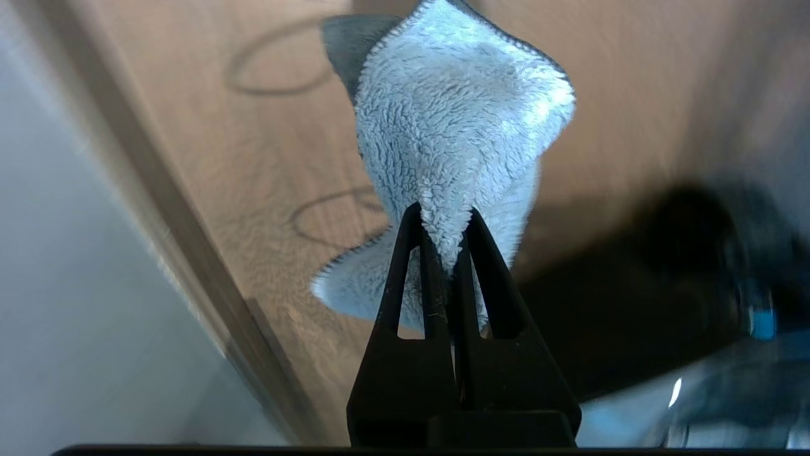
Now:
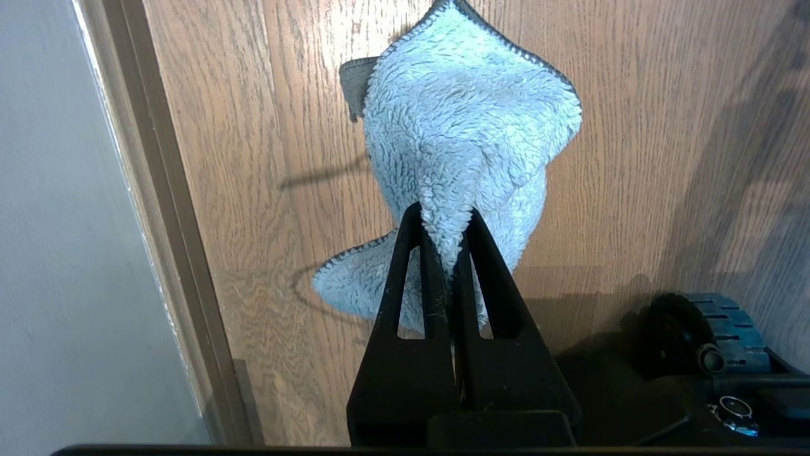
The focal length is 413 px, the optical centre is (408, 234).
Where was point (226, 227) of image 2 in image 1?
[204, 170]
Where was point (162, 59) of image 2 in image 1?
out of view
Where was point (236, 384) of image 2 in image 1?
[253, 320]
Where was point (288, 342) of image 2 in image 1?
[295, 276]
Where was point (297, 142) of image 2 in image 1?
[260, 64]
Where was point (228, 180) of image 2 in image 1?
[194, 119]
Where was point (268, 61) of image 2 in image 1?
out of view
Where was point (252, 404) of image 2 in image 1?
[273, 336]
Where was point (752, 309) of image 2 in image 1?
[773, 186]
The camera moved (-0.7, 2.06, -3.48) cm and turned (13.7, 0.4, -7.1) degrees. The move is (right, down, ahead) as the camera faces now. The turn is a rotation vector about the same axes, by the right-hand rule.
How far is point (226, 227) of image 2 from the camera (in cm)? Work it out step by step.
In image 1: (204, 170)
Lens distortion: small
Corrected for the turn = (204, 170) rotated by (-13.7, -0.4, 7.1) degrees = (207, 244)
Disparity in x = 207 − 226 = -19 px
Pixels from centre = 207 − 408 = -201 px
Depth = (focal length × move right − pixels from centre × move ahead) / disparity = (413 × (-0.7) − (-201) × (-3.48)) / (-19) = (-289.1 − 699.48) / (-19) = -988.58 / (-19) = 52.0 cm
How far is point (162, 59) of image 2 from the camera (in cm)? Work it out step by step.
In image 1: out of view, so can't triangulate
Depth by eye ≈ 43.1 cm
